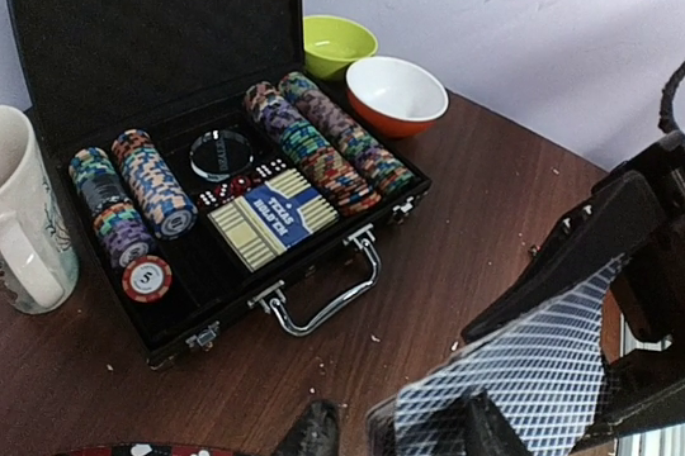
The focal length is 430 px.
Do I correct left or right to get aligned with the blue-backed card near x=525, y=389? right
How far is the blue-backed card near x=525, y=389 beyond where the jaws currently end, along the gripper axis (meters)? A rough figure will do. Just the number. 0.01
